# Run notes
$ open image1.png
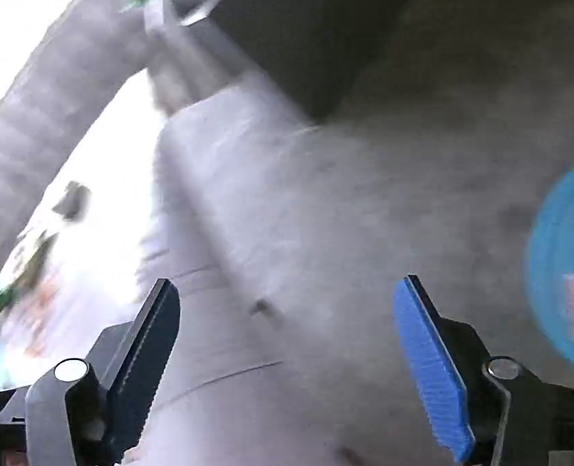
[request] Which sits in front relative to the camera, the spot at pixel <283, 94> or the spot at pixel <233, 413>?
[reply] the spot at pixel <233, 413>
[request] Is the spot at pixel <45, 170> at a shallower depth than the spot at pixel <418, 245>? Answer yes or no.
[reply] no
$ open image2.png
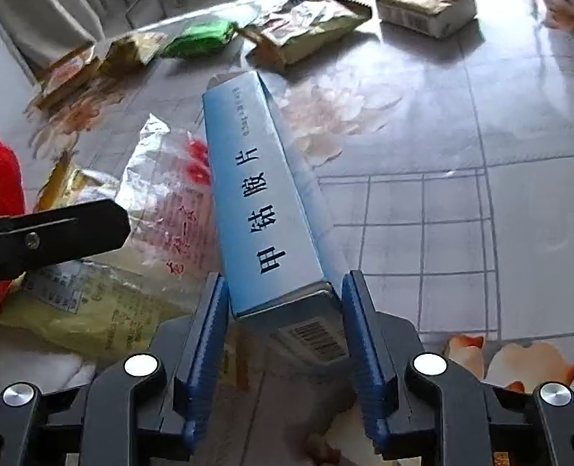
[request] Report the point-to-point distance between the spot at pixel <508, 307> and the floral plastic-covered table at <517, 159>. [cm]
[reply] ~8.8 cm
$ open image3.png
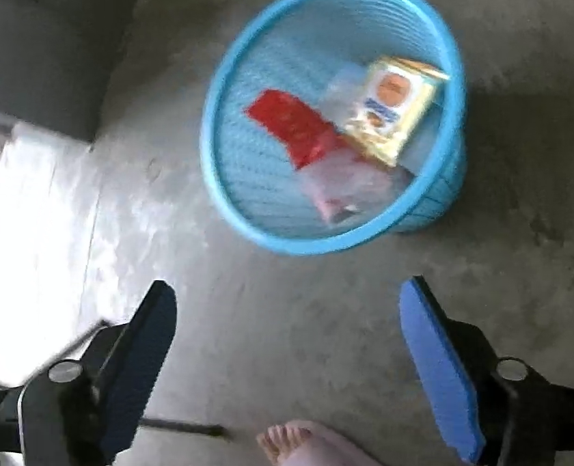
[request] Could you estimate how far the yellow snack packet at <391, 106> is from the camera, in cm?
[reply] ~37.9 cm
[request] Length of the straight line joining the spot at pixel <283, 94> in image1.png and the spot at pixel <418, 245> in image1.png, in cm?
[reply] ~47.3 cm
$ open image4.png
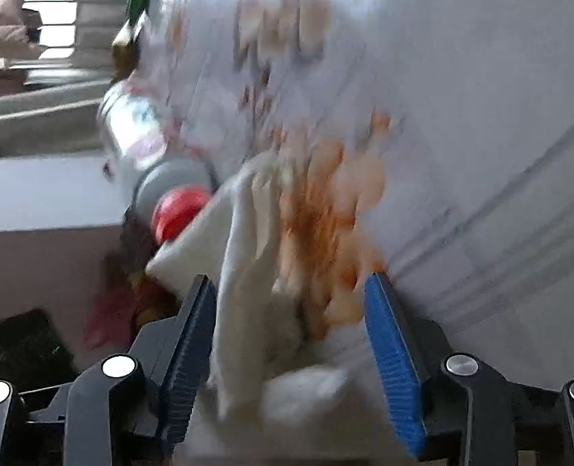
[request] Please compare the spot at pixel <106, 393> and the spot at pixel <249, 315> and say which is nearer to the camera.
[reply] the spot at pixel <106, 393>
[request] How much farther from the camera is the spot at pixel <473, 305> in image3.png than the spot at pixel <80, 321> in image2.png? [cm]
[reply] 29.5 cm
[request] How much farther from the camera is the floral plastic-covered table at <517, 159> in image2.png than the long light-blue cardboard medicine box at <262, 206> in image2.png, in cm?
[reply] ~6.2 cm
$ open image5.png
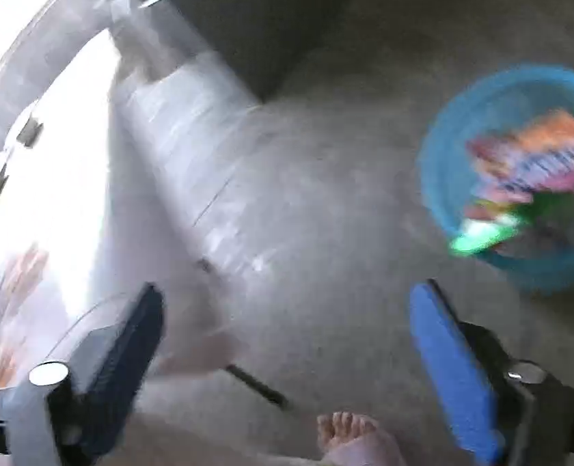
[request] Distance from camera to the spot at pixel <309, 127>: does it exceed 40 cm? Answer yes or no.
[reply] yes
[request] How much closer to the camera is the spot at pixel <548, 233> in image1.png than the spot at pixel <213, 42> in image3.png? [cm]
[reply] 36.4 cm
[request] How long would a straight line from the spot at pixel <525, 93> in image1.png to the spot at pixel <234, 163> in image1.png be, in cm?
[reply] ~76.0 cm
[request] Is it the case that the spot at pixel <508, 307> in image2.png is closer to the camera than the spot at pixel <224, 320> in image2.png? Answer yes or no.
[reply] no
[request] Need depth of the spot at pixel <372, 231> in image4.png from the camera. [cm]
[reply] ~15.3 cm
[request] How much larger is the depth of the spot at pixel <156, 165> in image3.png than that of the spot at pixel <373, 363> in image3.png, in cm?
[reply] ~28.8 cm
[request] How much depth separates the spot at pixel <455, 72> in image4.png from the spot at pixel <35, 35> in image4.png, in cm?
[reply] ~137.4 cm
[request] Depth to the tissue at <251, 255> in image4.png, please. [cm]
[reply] ~17.5 cm
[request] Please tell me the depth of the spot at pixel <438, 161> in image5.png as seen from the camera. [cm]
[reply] ~42.9 cm
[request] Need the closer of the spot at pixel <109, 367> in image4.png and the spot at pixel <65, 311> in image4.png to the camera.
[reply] the spot at pixel <109, 367> in image4.png
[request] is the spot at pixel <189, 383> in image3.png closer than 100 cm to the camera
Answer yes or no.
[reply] yes
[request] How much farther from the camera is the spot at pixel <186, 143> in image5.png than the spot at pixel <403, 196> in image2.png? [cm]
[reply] 92.1 cm
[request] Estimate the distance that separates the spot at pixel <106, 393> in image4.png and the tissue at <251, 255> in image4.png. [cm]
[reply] ~10.5 cm
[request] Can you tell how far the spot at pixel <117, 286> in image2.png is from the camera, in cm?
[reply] ~15.4 cm
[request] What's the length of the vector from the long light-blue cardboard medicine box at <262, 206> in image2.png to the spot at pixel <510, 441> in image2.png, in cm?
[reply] ~10.3 cm
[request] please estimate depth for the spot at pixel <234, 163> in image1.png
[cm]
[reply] ~112.9 cm
